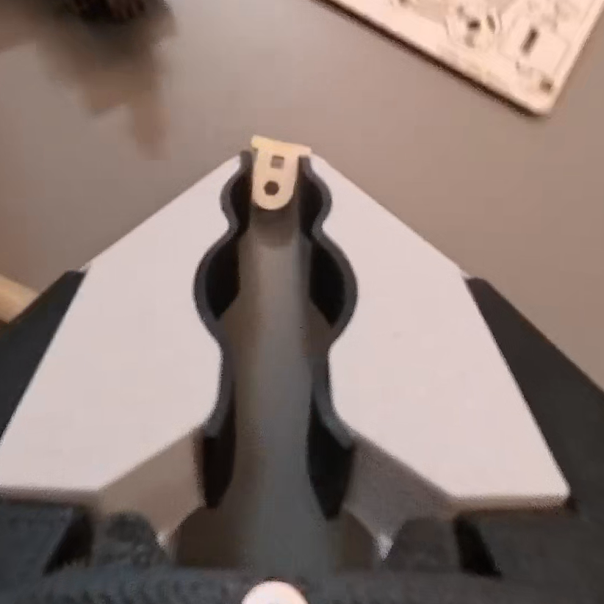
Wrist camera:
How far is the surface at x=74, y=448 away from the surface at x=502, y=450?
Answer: around 4.9 cm
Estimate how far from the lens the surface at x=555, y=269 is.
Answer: around 16.5 cm
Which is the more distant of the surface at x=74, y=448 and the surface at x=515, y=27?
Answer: the surface at x=515, y=27
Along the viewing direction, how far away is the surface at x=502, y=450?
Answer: around 7.3 cm
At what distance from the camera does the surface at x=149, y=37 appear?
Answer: around 15.9 cm
